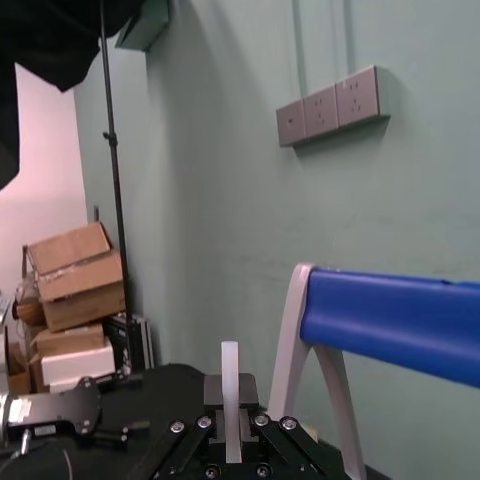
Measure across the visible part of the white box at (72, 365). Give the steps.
Actual size ≈ 29.7 cm
Endpoints: (42, 373), (113, 355)
Apparent size = √((113 − 42)² + (373 − 355)²) = 73 px
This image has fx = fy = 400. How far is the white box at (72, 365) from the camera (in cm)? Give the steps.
Depth = focal length × actual size ÷ apparent size = 400 × 29.7 ÷ 73 = 162.7 cm
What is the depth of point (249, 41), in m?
1.00
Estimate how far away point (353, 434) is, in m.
0.43
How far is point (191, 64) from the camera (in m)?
1.25
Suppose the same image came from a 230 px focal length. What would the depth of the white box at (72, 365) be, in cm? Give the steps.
Depth = focal length × actual size ÷ apparent size = 230 × 29.7 ÷ 73 = 93.6 cm
